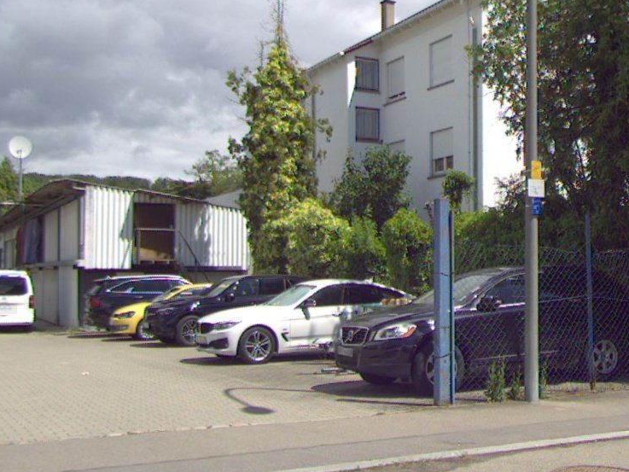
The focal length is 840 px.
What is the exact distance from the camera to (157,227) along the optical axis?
29.4 meters

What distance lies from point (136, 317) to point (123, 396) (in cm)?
1027

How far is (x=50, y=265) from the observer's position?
34.0m

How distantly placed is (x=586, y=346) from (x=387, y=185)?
1455cm

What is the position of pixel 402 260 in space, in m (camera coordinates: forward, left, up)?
(19.30, -2.04, -0.54)

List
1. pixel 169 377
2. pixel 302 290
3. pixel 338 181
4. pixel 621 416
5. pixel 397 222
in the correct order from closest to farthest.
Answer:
pixel 621 416, pixel 169 377, pixel 302 290, pixel 397 222, pixel 338 181

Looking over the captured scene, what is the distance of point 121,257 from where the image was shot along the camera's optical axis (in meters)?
28.8

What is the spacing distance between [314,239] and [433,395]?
1316 centimetres

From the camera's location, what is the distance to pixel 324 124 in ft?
90.1

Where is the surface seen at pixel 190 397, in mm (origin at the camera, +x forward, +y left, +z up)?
(10184, 1434, -1837)

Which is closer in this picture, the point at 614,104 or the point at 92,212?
the point at 614,104

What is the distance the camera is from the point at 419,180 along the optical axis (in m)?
27.4

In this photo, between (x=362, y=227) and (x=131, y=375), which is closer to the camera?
(x=131, y=375)

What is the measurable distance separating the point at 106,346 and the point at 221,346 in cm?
481

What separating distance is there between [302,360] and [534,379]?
17.2ft

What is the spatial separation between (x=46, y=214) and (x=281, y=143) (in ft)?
43.7

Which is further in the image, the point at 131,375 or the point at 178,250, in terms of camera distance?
the point at 178,250

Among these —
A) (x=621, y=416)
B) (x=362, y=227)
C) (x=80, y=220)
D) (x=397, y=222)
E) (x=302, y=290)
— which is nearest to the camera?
(x=621, y=416)

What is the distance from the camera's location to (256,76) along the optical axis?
27.4 m

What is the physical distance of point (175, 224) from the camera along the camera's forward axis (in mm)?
28978

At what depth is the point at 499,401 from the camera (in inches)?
364

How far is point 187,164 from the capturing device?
51534 millimetres

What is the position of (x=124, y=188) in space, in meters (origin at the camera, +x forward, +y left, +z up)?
(28.88, 6.19, 1.50)
